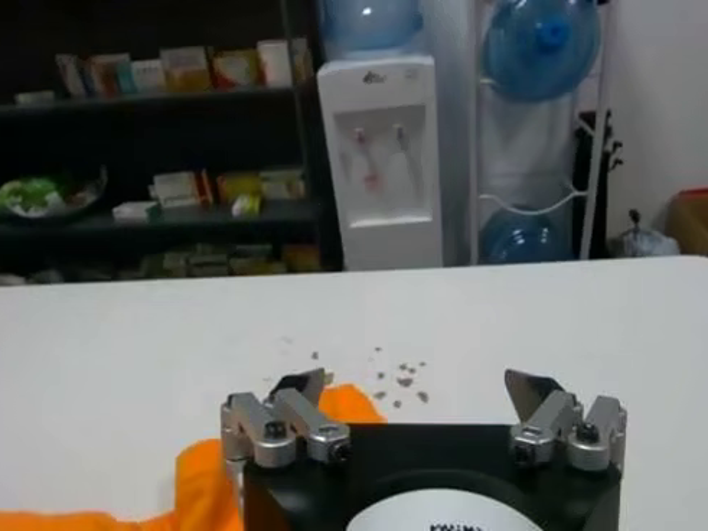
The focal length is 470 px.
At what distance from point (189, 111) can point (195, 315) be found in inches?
54.64

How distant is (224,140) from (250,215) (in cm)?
35.1

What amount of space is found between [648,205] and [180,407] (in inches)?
69.33

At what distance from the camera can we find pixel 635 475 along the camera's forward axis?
234 millimetres

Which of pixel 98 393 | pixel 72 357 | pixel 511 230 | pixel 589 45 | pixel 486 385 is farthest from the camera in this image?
pixel 511 230

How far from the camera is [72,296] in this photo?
1.620ft

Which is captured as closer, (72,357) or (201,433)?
(201,433)

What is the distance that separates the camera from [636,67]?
1401mm

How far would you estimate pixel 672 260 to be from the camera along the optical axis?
1.315 ft

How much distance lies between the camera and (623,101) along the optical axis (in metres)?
1.455

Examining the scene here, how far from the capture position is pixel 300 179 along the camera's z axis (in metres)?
1.591

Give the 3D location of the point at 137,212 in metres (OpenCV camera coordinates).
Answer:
(-0.706, -0.173, 1.609)

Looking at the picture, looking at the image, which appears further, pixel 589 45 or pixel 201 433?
pixel 589 45

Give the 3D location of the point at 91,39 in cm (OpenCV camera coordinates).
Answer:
(-84.3, -72.8, 159.2)

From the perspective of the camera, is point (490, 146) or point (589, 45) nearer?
point (589, 45)

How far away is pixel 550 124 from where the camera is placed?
1523 millimetres

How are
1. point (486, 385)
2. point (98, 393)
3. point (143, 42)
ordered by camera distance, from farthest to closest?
point (143, 42), point (98, 393), point (486, 385)

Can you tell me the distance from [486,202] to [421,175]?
1.061 feet

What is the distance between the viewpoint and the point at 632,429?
0.259m

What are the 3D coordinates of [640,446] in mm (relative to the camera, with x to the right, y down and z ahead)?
(160, 101, 248)

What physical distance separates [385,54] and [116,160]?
108.9 cm

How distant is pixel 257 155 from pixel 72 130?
0.652m

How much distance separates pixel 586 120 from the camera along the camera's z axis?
1.386 metres
